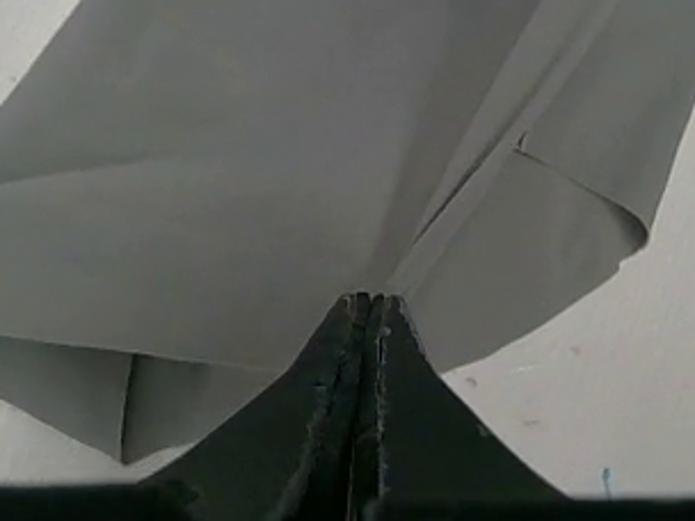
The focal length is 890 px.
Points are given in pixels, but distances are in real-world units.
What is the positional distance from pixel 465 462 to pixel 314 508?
1.7cm

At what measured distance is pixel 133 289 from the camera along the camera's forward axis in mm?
226

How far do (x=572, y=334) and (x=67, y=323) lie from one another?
5.26 inches

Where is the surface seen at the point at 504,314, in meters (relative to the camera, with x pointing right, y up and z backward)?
(0.043, -0.015, -0.246)

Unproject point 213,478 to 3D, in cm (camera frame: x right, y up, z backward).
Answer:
(-1.1, -1.8, -8.0)

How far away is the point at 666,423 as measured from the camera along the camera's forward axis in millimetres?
258

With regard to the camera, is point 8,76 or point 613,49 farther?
point 613,49

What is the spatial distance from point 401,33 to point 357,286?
6.8cm

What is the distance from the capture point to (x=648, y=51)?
0.815 feet

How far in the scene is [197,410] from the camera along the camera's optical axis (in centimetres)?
23.0

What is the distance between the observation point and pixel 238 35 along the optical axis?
228 mm

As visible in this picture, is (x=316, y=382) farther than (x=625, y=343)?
No

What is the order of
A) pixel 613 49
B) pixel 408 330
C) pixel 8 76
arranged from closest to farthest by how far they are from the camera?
1. pixel 408 330
2. pixel 8 76
3. pixel 613 49

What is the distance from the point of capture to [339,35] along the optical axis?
9.12 inches

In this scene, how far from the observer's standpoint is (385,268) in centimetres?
23.5

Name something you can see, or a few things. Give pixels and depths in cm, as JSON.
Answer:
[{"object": "underwear", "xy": [341, 65], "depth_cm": 23.2}]

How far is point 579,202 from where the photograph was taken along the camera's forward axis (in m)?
0.247
